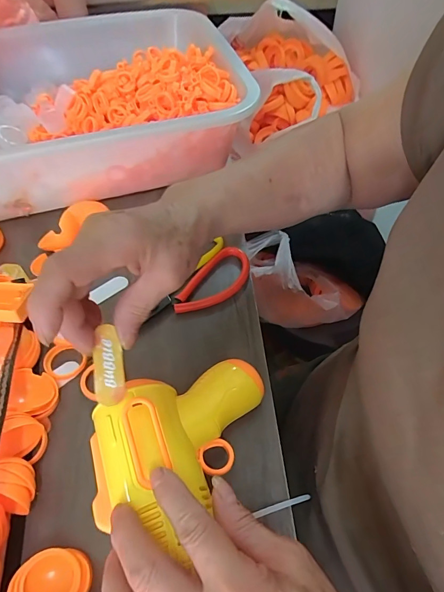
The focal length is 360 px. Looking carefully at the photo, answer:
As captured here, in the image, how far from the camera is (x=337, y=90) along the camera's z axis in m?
0.726

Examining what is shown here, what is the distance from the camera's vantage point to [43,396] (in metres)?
0.277

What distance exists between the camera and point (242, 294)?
349 millimetres

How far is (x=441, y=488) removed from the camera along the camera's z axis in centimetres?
14.9

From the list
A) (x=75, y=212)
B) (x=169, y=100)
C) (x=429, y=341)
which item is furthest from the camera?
(x=169, y=100)

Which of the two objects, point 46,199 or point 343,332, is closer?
point 46,199

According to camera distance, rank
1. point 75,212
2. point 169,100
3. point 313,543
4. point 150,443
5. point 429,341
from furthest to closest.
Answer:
point 169,100 > point 75,212 > point 313,543 > point 150,443 > point 429,341

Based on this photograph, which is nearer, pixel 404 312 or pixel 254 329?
pixel 404 312

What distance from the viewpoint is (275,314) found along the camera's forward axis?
607 millimetres

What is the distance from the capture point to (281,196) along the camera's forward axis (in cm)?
29.9

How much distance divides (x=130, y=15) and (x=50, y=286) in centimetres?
51.0

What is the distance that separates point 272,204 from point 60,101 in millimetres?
328

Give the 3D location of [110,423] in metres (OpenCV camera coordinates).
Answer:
(-0.069, 0.081, 0.217)

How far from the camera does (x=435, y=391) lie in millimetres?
164

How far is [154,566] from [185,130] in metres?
0.360

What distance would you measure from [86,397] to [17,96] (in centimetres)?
47.2

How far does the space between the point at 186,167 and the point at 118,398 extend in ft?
0.969

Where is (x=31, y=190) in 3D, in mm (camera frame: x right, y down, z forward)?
(-195, -104, 396)

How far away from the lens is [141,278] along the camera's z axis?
222 mm

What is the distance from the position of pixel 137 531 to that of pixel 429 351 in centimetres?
17.1

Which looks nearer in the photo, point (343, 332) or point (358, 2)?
point (343, 332)

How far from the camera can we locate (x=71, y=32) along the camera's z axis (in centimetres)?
53.6

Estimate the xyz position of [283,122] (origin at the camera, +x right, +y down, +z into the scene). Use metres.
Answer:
(0.126, -0.338, 0.767)
